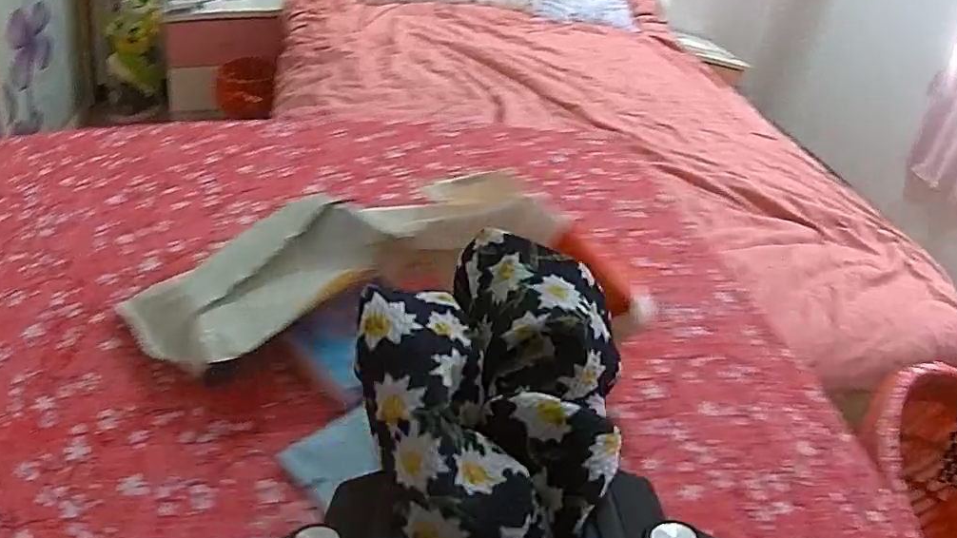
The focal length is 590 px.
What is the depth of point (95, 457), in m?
0.204
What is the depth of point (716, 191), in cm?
113.9
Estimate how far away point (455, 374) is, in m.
0.092
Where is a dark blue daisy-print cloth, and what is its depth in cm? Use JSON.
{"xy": [486, 380], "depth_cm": 9.8}
